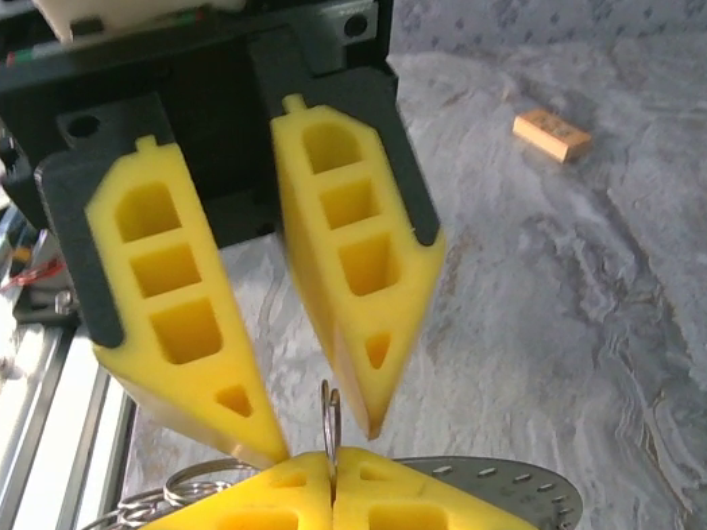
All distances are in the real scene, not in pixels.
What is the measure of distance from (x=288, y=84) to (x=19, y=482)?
25.2 cm

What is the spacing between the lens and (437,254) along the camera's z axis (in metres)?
0.104

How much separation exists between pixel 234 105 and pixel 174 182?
33mm

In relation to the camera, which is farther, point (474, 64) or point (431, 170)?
point (474, 64)

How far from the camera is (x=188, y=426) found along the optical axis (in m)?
0.092

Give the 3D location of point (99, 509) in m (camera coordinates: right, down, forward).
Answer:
(-0.121, 0.116, 0.241)

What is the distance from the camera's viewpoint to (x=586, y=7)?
25.36 inches

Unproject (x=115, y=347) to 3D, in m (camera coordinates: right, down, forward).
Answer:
(-0.041, 0.014, 0.088)

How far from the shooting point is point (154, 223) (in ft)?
0.339

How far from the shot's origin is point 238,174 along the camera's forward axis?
0.140 meters

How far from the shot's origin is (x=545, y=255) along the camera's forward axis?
36.4cm

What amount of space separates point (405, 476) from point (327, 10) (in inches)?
4.07

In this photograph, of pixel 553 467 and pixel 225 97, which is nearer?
pixel 225 97

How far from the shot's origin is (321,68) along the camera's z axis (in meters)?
0.114

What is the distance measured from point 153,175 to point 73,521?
0.709 feet

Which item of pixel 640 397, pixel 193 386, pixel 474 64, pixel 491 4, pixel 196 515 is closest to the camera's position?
pixel 196 515

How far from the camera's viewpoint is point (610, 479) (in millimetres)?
252

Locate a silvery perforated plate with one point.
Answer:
(501, 484)
